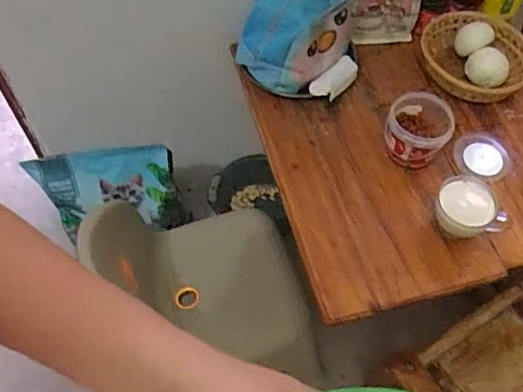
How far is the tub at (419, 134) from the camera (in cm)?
105.8
